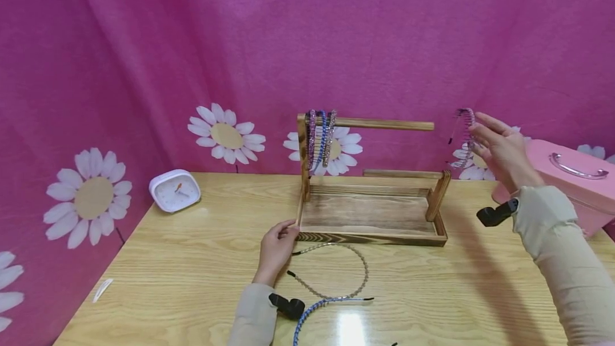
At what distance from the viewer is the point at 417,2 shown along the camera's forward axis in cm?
45.4

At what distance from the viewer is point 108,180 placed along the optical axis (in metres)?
0.52

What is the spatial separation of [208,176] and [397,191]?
1.568ft

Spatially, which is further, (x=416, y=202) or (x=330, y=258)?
(x=416, y=202)

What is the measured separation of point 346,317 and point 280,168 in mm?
399

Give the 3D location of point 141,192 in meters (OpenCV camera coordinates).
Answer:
(-0.353, 0.046, 0.631)

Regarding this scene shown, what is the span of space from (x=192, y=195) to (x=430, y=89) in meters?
0.57

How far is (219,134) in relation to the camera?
67.6 centimetres

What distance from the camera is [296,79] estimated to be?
564 mm

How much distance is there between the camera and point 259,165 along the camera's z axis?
2.381 ft

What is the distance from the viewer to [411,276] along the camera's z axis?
51.9cm

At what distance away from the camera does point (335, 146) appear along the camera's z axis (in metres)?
0.68

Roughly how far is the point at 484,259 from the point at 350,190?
0.30 m

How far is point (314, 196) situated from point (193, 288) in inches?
12.58

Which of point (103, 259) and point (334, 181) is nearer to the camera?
point (103, 259)

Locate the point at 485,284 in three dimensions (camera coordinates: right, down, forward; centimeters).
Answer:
(31.6, 21.9, 49.4)

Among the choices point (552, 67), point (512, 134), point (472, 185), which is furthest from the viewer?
point (472, 185)

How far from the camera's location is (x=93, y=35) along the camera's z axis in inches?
19.03

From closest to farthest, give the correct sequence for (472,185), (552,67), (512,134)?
(512,134) → (552,67) → (472,185)

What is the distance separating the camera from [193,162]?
746 millimetres

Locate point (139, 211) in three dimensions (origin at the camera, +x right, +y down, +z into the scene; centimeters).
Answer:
(-35.8, 9.0, 63.5)

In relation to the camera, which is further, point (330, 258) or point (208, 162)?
point (208, 162)

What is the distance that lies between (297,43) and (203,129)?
1.010ft
